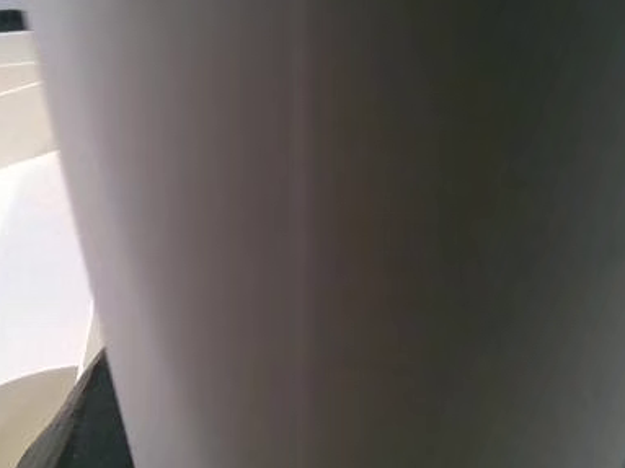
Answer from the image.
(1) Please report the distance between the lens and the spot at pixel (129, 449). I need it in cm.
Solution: 5.9 centimeters
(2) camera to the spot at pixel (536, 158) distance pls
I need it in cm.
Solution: 4.4 centimeters
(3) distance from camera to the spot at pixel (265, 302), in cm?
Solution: 5.0 centimeters
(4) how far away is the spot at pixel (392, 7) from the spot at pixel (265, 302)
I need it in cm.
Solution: 2.3 centimeters
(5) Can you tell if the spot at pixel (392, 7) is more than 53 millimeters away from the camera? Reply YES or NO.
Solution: NO
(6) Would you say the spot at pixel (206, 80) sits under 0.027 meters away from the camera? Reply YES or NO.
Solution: NO
